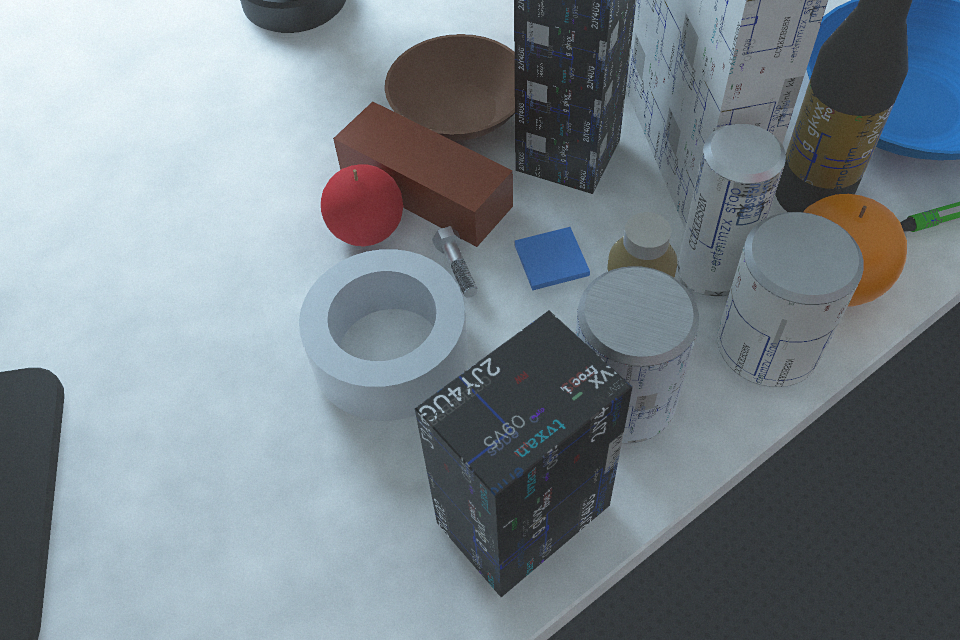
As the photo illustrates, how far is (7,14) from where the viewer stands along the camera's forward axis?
93.9cm

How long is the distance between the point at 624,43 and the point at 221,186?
1.149ft

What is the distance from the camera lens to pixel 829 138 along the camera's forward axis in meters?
0.685

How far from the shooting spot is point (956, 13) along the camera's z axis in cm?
83.4

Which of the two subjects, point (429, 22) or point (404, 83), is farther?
point (429, 22)

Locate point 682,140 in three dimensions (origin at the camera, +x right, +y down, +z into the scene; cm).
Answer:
(15.3, -13.6, 72.2)

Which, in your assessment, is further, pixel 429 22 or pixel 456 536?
pixel 429 22

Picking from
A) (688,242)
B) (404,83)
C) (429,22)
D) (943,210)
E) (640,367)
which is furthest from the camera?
(429,22)

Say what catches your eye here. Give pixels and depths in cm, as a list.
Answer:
- can [728, 204]: 63.0 cm
- block [430, 171]: 74.4 cm

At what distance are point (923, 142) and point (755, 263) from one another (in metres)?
0.297

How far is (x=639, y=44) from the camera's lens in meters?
0.781

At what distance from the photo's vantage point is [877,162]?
2.589 ft

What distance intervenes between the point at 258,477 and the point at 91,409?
139 mm

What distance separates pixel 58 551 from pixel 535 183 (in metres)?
0.448

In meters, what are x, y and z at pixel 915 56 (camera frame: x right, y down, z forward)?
(0.387, -0.234, 0.847)

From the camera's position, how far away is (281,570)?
0.613 metres

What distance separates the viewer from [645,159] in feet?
2.626

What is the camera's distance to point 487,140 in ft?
2.689
